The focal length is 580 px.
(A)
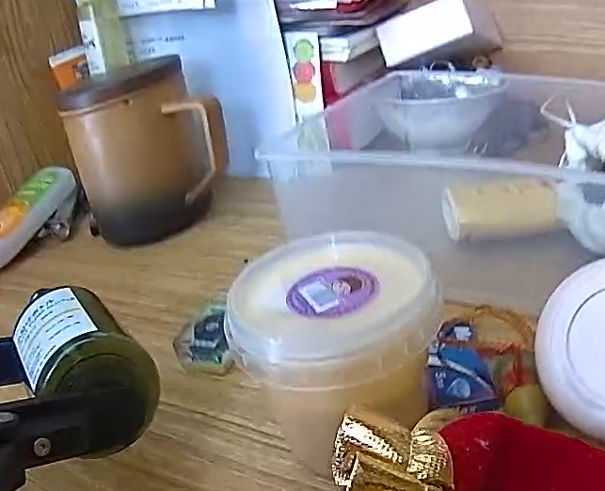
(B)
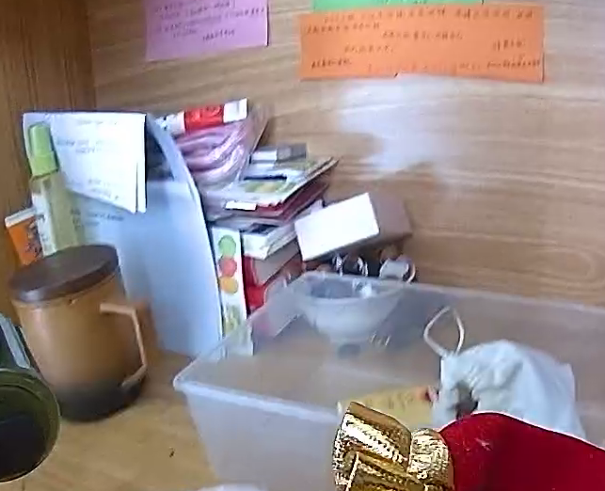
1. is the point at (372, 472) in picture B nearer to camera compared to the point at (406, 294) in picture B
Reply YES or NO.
YES.
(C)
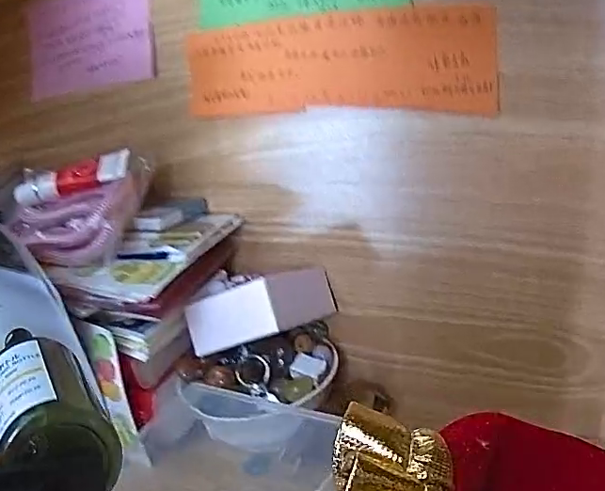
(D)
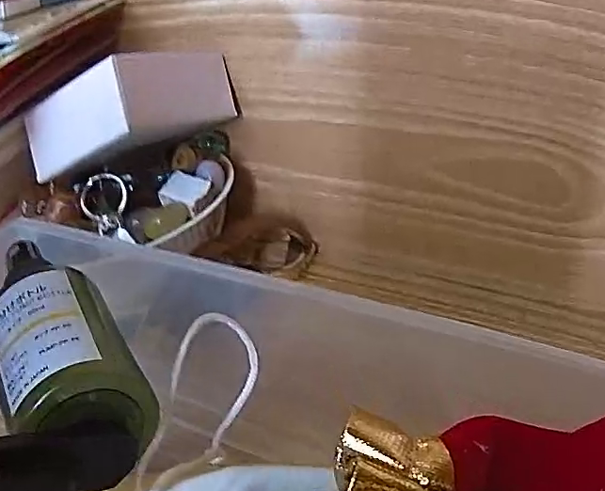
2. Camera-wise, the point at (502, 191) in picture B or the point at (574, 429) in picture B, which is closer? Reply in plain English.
The point at (574, 429) in picture B.
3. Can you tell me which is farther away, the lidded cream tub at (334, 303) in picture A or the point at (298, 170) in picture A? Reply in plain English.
The point at (298, 170) in picture A is deeper.
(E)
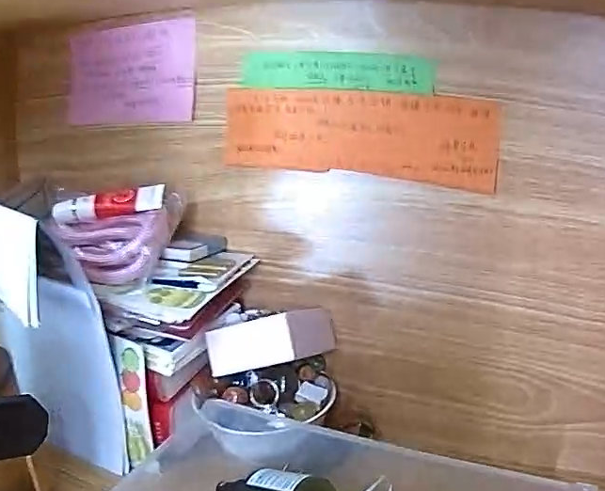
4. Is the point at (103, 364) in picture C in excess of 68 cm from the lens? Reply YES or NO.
NO.
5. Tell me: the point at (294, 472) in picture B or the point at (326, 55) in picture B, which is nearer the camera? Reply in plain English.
The point at (294, 472) in picture B is closer.
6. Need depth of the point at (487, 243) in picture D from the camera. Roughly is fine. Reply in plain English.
Its depth is about 26 cm.
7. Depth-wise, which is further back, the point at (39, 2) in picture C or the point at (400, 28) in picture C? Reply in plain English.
The farther one is the point at (39, 2) in picture C.
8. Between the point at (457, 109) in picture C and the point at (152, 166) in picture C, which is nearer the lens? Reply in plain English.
Closer: the point at (457, 109) in picture C
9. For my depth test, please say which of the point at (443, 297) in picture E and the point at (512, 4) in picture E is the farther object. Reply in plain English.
The point at (443, 297) in picture E is further.
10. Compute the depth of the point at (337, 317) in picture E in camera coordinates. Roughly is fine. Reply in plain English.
Roughly 45 cm from the viewpoint.
